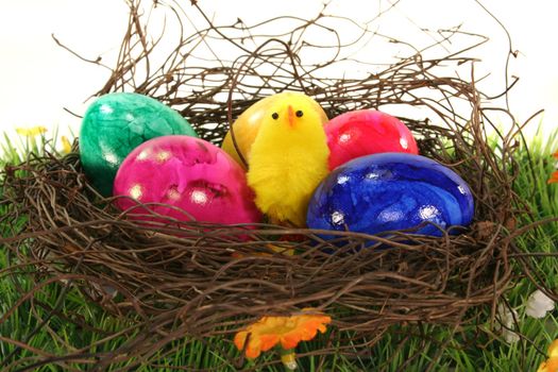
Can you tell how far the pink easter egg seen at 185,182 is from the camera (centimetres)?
46.3
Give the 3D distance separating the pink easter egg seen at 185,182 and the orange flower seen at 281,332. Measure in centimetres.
7.3
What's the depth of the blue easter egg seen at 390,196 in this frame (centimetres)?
44.5
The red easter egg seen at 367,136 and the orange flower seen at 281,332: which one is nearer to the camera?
orange flower
